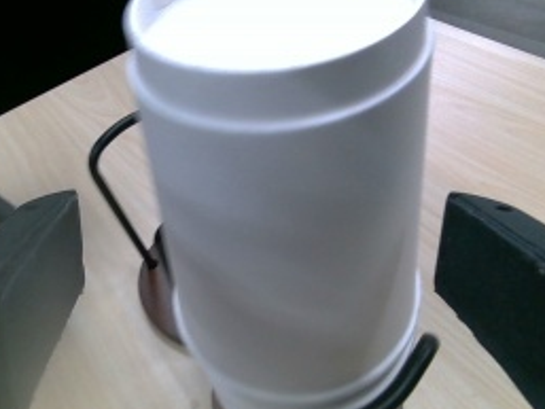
Input: How much farther from the camera is the surface at <473, 92> than the surface at <482, 164>? Answer in a sentence.
Output: The surface at <473, 92> sits 6.0cm further back.
Input: What distance is the surface at <510, 115> from the camera at? Answer in a sentence.
Output: The depth is 43.0cm.
Input: Camera distance of the surface at <461, 134>? Tell me briefly.
Output: Somewhere near 41.8cm.
Input: I want the one farther from the camera, the surface at <507, 111> or the surface at <408, 386>. Answer in a sentence.
Output: The surface at <507, 111> is the farther one.
Input: The surface at <484, 117> closer than 20cm to the lens?
Output: no
Input: Using depth, how far is the surface at <461, 134> from the surface at <408, 386>? Answer in a sentence.
Output: I'd say 30.7cm.
